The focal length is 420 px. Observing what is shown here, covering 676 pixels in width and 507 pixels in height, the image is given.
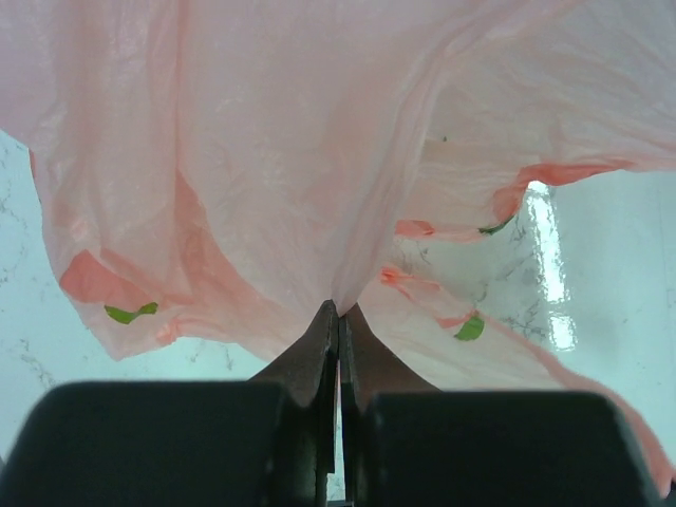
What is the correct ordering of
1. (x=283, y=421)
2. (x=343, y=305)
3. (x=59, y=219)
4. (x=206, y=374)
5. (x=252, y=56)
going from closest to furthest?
(x=283, y=421)
(x=343, y=305)
(x=252, y=56)
(x=59, y=219)
(x=206, y=374)

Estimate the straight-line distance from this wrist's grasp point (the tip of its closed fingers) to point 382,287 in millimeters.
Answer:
140

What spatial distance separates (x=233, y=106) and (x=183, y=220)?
7.8cm

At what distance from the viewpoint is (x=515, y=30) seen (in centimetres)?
22.8

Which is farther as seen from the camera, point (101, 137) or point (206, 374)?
point (206, 374)

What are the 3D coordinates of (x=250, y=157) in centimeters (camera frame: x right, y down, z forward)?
(-5.7, -6.0, 25.5)

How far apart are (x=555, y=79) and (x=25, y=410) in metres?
0.50

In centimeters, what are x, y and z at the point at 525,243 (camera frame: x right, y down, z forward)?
(11.8, -0.8, 26.8)

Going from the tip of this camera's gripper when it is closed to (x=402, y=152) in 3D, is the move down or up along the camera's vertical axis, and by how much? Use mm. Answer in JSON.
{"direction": "up", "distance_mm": 80}

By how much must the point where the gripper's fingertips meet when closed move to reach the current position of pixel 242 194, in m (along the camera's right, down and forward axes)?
(-0.062, -0.056, 0.109)

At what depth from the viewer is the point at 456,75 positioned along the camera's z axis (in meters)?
0.24

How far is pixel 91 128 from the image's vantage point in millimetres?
256

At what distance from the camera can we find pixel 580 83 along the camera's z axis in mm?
233

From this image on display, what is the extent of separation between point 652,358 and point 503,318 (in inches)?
3.99

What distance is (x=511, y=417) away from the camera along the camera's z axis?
3.2 centimetres

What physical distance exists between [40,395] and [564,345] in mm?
441

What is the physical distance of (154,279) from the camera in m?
0.27

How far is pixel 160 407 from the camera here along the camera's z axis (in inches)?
1.29

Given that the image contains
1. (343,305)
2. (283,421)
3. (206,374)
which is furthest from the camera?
(206,374)

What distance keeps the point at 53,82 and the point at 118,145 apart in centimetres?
5.4

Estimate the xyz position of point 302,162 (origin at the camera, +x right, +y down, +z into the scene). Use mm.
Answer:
(-25, -57, 253)

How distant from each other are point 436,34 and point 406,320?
179 millimetres

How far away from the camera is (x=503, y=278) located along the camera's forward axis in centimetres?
27.6

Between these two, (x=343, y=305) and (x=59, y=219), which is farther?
(x=59, y=219)

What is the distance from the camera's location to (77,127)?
256 millimetres

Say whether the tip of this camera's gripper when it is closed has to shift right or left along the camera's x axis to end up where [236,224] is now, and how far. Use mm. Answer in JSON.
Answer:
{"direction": "left", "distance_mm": 66}

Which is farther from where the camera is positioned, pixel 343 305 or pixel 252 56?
pixel 252 56
